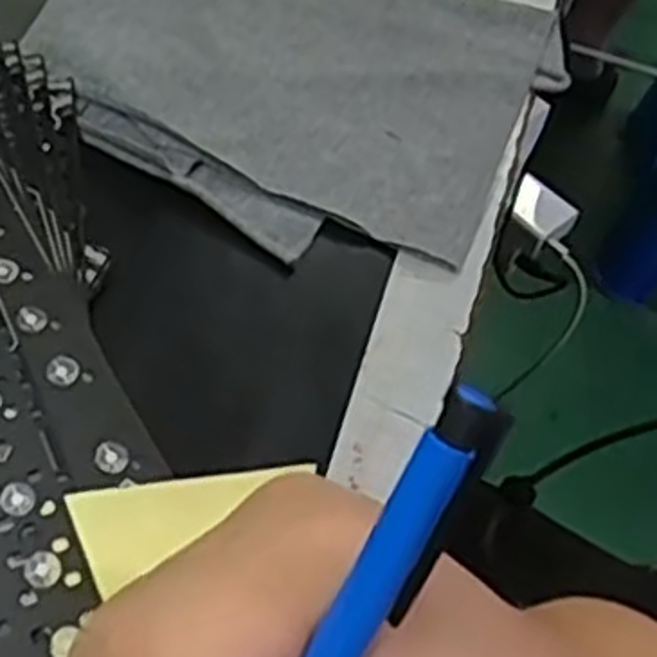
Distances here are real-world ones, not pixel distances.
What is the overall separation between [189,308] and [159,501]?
0.213 ft

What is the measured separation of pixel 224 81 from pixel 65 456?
15.1cm

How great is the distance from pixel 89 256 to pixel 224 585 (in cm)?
15.3

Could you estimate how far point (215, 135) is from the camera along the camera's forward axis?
0.342 m

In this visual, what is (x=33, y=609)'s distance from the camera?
24.9 cm

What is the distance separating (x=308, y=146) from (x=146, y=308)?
0.085 m

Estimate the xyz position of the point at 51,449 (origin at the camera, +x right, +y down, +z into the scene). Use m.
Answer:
(-0.073, 0.032, 0.271)

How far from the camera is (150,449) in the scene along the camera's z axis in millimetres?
279

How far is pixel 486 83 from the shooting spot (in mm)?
383

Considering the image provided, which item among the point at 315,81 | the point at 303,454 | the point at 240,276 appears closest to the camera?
the point at 303,454

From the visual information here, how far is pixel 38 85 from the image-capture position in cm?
34.2

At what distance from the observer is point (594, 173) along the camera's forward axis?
5.792 ft

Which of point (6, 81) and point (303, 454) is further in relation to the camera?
point (6, 81)

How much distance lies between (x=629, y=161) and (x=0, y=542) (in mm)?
1611

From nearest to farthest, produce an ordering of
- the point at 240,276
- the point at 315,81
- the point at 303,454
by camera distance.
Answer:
the point at 303,454 < the point at 240,276 < the point at 315,81

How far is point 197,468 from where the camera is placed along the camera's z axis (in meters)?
0.279

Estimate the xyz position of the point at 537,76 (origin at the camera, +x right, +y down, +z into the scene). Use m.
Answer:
(0.078, -0.095, 0.393)

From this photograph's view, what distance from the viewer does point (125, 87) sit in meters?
0.345

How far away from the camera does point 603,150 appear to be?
5.721ft

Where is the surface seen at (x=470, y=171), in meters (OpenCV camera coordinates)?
(0.048, -0.054, 0.358)

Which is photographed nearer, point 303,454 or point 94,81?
point 303,454

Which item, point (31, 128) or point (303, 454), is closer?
point (303, 454)

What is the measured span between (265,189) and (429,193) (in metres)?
0.056
